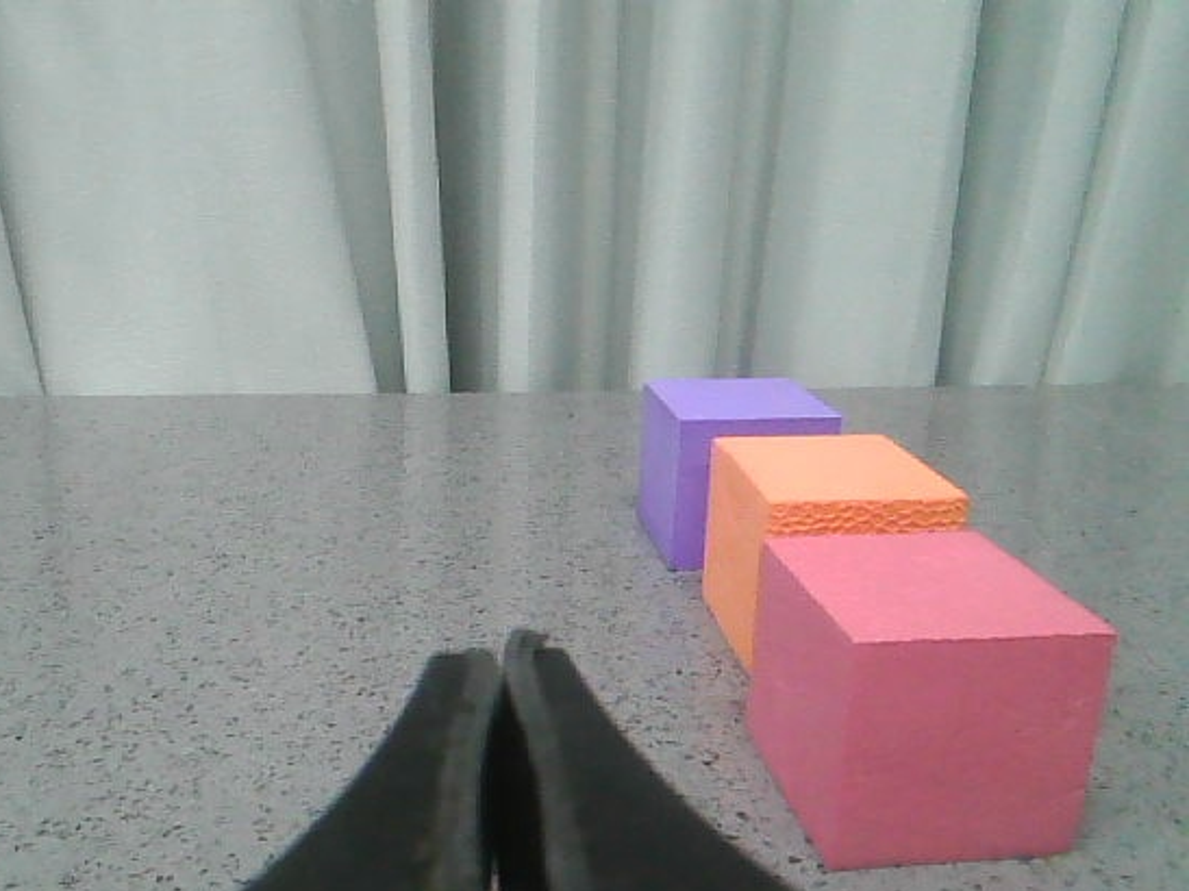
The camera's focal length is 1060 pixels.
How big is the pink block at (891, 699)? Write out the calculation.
Real size: about 8.7 cm
Opposite edges: (748, 705), (1104, 691)
Size in pixels = sqrt((1104 - 748)^2 + (705 - 691)^2) = 356 px
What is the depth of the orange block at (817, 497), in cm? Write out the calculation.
Real size: about 7.5 cm
Opposite edges: (706, 571), (896, 445)
Size in pixels = sqrt((896 - 706)^2 + (571 - 445)^2) = 228 px
Distance = focal length * real size / size in pixels = 1060 * 7.5 / 228 = 34.9 cm
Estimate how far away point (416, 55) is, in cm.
58.2
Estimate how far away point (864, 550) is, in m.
0.275
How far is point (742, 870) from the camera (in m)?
0.074
